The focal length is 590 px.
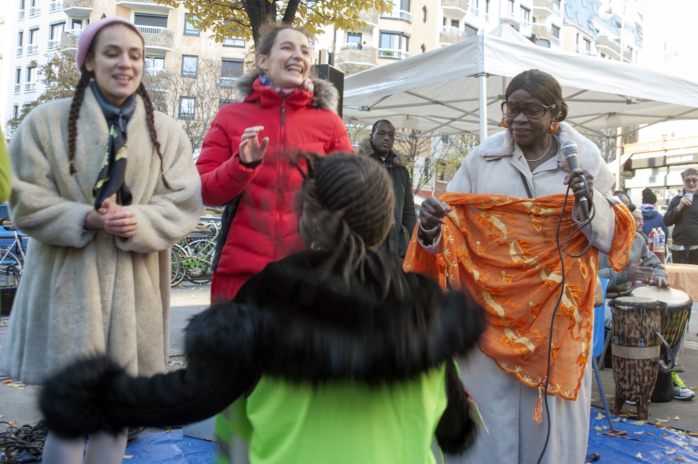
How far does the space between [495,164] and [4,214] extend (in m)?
14.2

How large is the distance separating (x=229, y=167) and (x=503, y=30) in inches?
215

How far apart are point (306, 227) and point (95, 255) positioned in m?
1.22

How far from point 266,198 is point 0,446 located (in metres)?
2.55

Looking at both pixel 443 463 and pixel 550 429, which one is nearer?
pixel 443 463

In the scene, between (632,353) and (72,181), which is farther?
(632,353)

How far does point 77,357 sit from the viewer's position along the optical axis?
47.9 inches

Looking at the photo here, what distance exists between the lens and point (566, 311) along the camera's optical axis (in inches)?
106

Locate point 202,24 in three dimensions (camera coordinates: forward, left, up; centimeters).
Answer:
(700, 174, 248)

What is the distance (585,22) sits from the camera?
62031 mm

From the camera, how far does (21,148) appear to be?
2117mm

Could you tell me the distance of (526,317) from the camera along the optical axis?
9.07 ft

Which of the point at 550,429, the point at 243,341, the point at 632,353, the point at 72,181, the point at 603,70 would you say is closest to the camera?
the point at 243,341

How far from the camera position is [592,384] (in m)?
5.45

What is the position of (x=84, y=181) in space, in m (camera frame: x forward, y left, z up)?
(2.19, 0.99, 0.19)

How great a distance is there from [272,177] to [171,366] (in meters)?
3.60

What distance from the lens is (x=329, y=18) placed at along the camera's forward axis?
7246 mm

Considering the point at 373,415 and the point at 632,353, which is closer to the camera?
the point at 373,415

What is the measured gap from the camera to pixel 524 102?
278cm

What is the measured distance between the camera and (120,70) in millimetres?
2221

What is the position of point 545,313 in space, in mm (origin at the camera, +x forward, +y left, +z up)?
(2744, -916, -379)

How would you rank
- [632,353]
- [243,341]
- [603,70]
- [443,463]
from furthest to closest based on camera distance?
[603,70] → [632,353] → [443,463] → [243,341]

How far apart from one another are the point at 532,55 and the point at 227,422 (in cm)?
598
